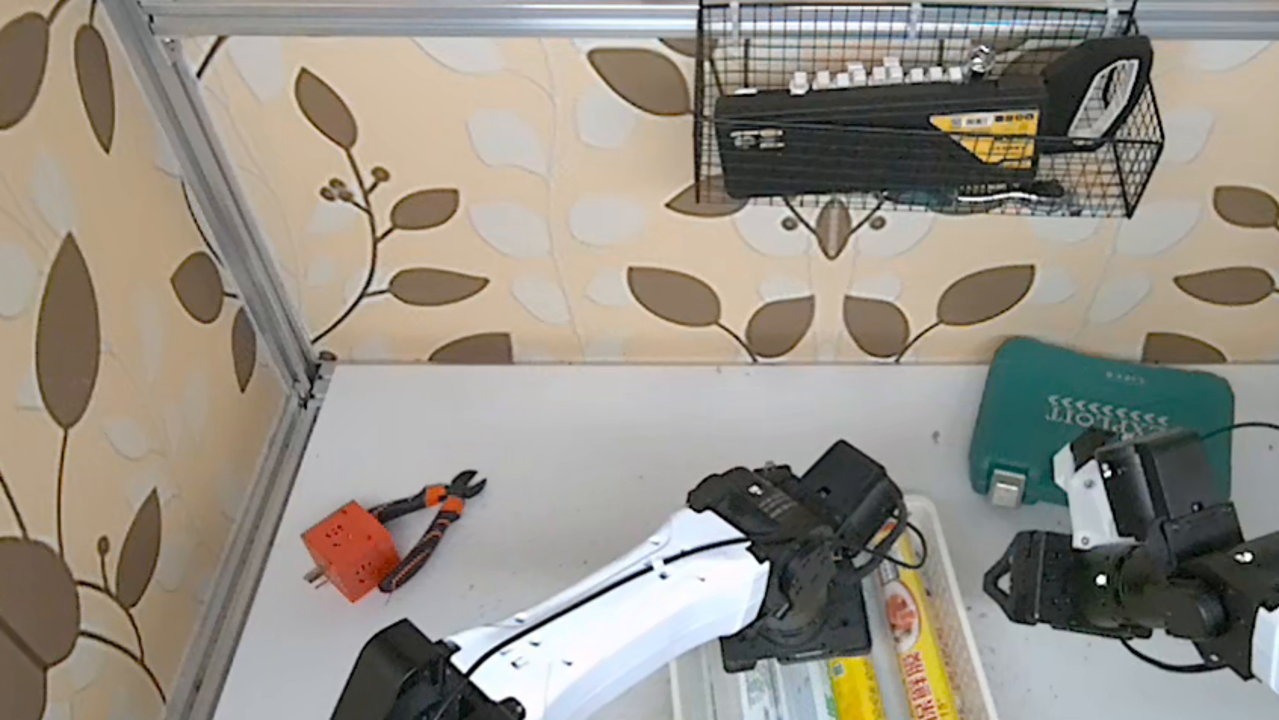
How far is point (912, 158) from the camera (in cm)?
85.7
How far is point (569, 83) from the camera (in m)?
1.004
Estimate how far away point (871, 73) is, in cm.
83.3
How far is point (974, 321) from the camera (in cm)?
121.3
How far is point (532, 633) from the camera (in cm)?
51.8
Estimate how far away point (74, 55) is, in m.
0.888
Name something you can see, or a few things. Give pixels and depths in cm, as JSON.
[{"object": "green plastic tool case", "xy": [1031, 401], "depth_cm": 115.5}, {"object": "orange black cutting pliers", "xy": [448, 501], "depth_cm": 110.2}, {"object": "black yellow tool in basket", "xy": [992, 121], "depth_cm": 82.3}]
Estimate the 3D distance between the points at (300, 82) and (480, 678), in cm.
73.7
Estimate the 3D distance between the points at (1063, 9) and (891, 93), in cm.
20.1
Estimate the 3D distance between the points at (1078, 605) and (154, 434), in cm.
80.8
